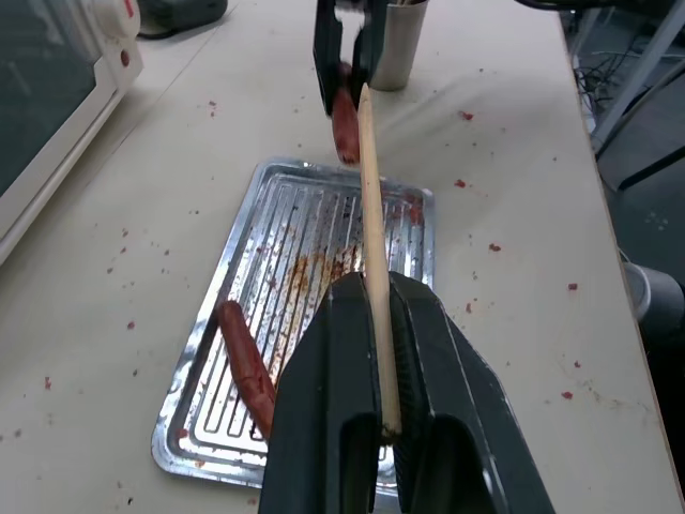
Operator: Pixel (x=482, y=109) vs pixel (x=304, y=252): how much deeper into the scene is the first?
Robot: 116 mm
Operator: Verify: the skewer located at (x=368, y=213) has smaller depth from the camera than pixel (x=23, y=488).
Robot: Yes
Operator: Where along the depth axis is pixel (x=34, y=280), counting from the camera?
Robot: 273 mm
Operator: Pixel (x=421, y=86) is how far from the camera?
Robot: 422 mm
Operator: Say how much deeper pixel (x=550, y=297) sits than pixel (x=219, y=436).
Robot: 57 mm
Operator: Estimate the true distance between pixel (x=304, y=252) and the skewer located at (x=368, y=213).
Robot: 177 mm
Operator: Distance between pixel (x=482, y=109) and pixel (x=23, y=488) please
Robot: 432 mm
